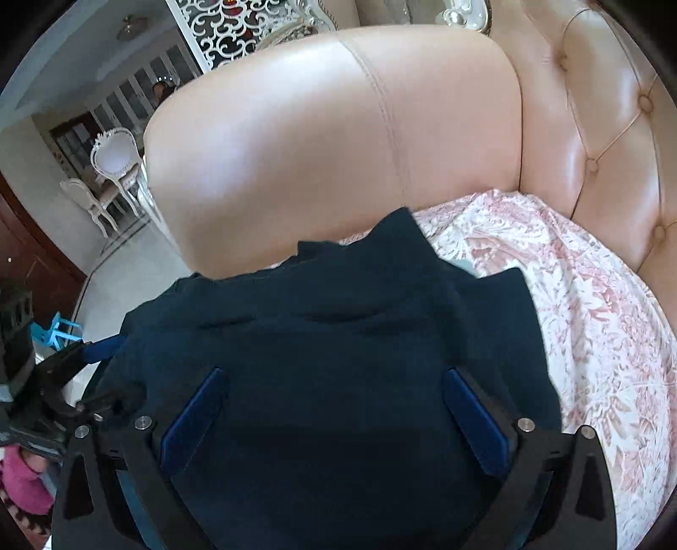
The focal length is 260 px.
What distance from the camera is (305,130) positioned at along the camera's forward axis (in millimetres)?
213

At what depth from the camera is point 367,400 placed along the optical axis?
11.9cm

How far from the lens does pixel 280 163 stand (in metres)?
0.230

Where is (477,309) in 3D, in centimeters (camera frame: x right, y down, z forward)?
(8.9, 1.1, 14.5)

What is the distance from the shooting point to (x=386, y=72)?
7.41 inches

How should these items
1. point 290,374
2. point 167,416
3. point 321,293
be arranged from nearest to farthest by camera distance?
point 167,416, point 290,374, point 321,293

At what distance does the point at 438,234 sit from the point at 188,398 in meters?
0.253

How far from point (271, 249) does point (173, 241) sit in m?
0.122

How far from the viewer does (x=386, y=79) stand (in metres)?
0.192

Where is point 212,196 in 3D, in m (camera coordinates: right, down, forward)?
(-0.127, -0.099, 0.239)

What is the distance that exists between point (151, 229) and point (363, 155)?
2874 millimetres

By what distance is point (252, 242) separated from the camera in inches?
11.31

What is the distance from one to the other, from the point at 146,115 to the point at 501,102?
4.146 meters

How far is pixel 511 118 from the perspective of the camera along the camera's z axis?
0.223 meters

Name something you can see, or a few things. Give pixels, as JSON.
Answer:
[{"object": "pink floral sofa cover", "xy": [593, 317]}, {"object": "patterned seat cover", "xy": [593, 339]}]

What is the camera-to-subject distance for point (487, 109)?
220 mm

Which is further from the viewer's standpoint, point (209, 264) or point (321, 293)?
point (209, 264)

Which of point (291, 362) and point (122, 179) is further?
point (122, 179)
